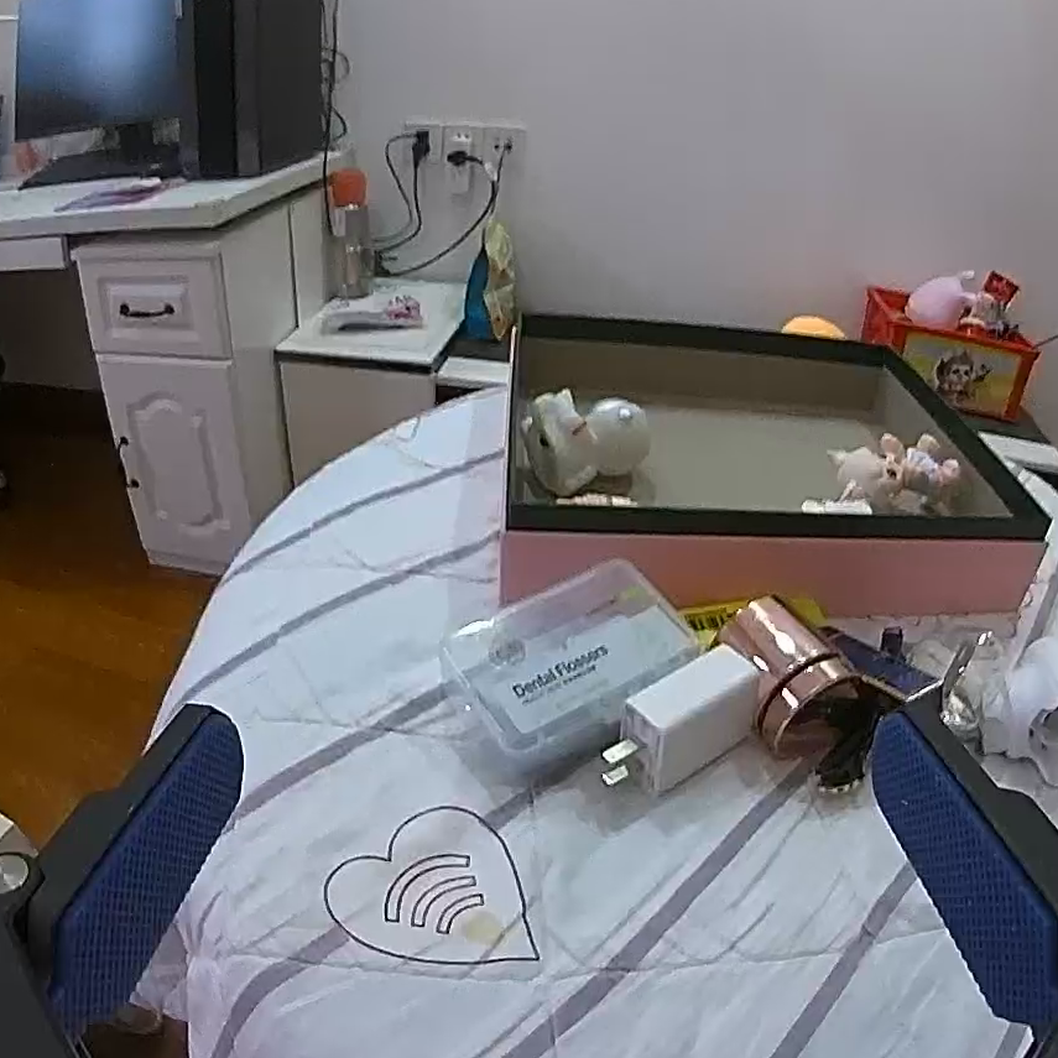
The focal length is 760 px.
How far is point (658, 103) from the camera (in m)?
1.323
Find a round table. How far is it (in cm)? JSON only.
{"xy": [693, 976], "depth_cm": 19.8}
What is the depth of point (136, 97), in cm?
124.9
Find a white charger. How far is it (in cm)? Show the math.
Location: (681, 714)
Edge pixels: (604, 771), (761, 674)
Apparent size = √((761 − 604)² + (771 − 674)²) = 185 px
True size ≈ 6.7 cm
Distance from the camera = focal length × true size ÷ apparent size = 760 × 6.7 ÷ 185 = 27.5 cm
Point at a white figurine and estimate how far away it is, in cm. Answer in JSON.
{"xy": [582, 436], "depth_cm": 40.1}
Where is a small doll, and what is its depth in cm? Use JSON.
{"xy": [896, 468], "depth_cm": 40.2}
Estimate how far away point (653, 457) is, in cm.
46.2
